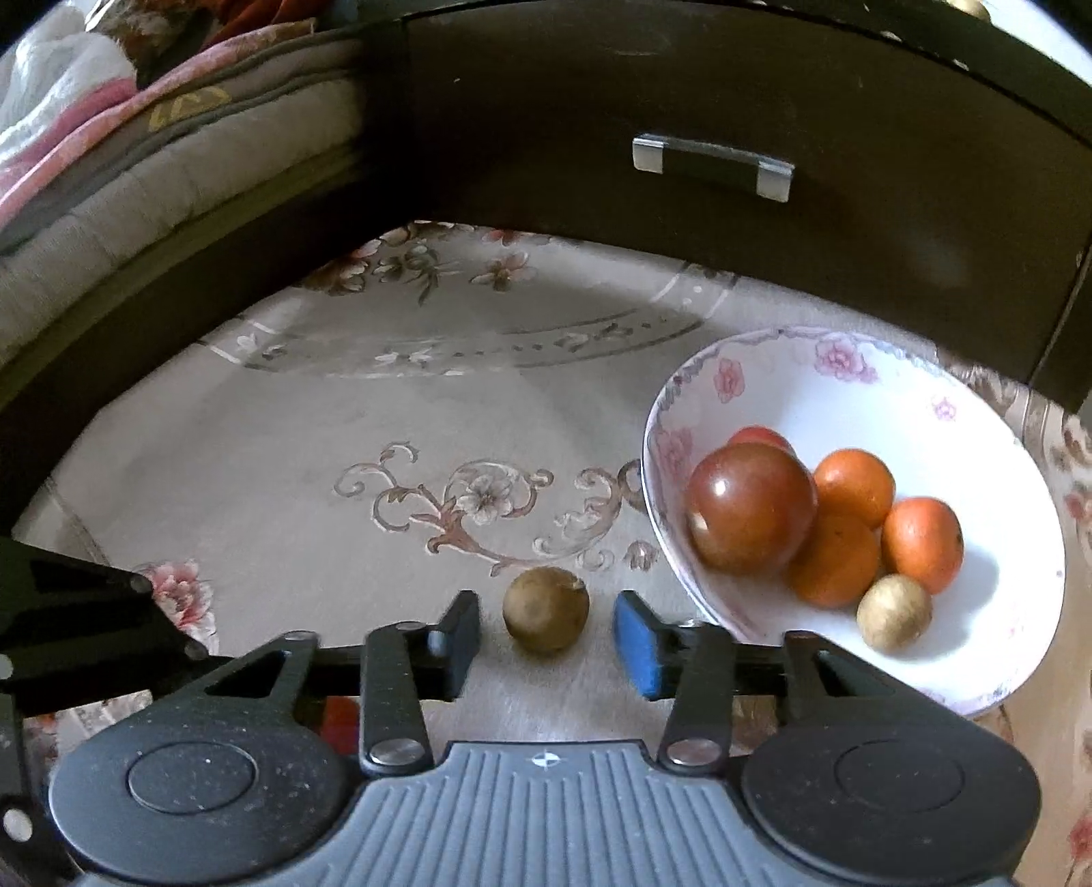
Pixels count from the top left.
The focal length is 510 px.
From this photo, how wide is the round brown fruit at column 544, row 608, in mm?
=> 27
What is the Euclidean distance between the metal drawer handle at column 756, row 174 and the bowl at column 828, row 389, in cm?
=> 12.1
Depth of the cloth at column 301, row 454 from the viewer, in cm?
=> 22.4
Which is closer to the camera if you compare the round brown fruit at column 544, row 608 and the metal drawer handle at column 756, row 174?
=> round brown fruit
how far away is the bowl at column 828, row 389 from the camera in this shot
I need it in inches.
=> 8.3
